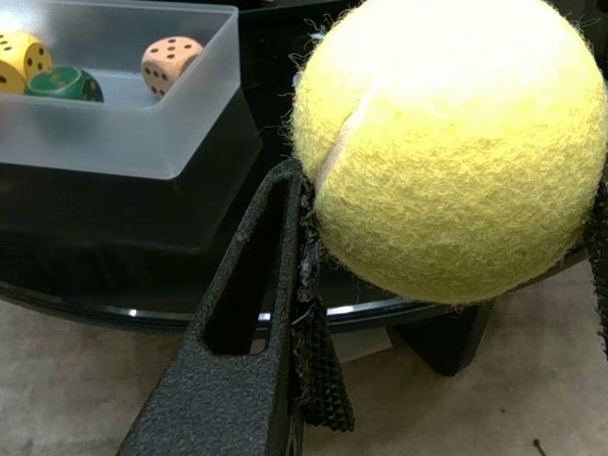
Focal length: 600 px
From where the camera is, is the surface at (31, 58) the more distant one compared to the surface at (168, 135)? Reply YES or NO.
YES.

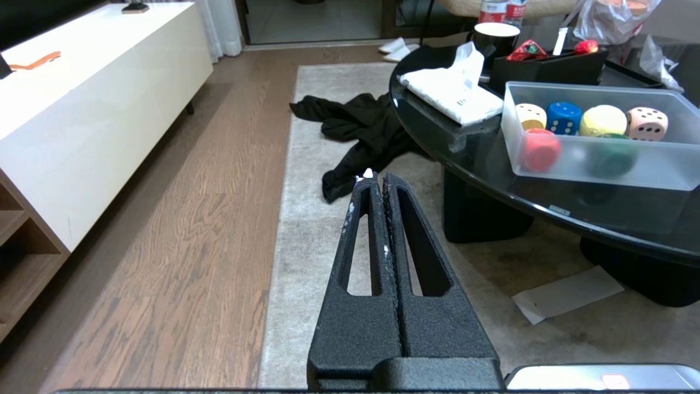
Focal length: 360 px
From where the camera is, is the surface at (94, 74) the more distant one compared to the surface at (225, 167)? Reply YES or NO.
NO.

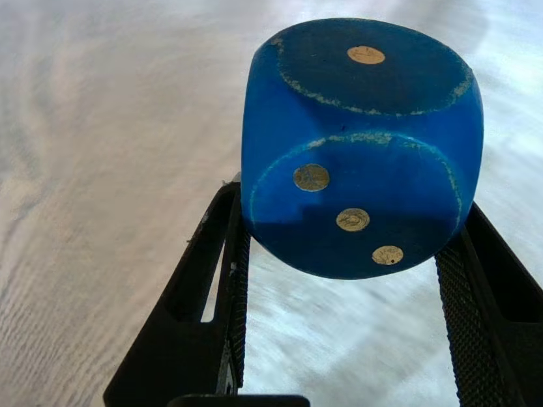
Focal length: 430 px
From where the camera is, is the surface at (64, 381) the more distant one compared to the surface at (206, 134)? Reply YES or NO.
YES.

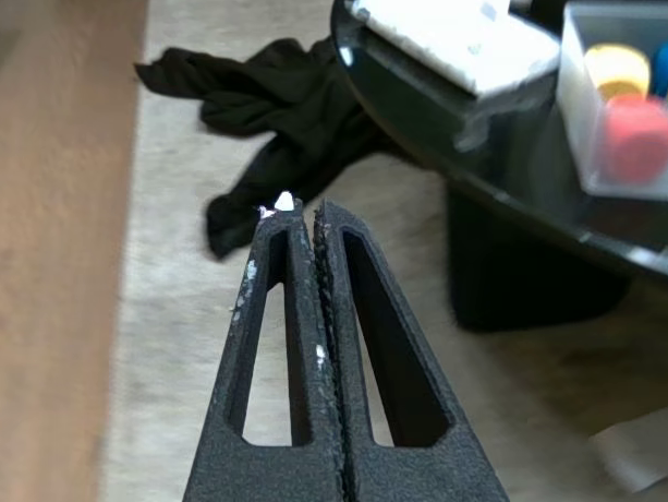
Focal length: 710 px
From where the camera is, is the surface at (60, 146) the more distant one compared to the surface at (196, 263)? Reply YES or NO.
YES.

